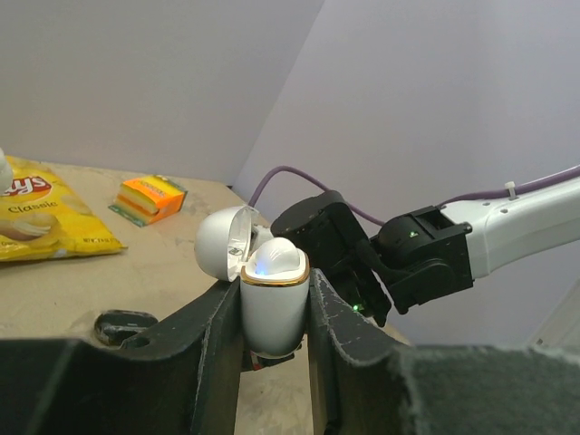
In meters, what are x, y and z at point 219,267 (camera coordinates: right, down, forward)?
(-0.024, 0.015, 0.111)

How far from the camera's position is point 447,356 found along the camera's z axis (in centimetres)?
3.3

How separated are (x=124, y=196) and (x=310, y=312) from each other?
572mm

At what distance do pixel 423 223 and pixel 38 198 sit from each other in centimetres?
49.0

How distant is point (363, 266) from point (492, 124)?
1.774ft

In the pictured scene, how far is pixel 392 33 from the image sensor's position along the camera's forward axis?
2.558 feet

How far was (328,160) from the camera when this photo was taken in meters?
0.876

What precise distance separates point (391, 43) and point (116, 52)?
1.848ft

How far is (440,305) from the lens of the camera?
738 mm

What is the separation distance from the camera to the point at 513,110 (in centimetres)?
65.9

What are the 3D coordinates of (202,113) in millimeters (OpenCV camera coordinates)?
(-214, -245, 809)

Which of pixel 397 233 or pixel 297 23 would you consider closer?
pixel 397 233

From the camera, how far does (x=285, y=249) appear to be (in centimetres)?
11.6

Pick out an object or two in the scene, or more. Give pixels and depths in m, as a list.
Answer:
- smooth white egg-shaped charging case (273, 273): 0.112 m

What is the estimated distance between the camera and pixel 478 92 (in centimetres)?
69.0

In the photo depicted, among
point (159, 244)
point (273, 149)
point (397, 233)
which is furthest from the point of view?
point (273, 149)

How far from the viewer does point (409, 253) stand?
0.290 metres

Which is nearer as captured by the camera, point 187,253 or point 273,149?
point 187,253
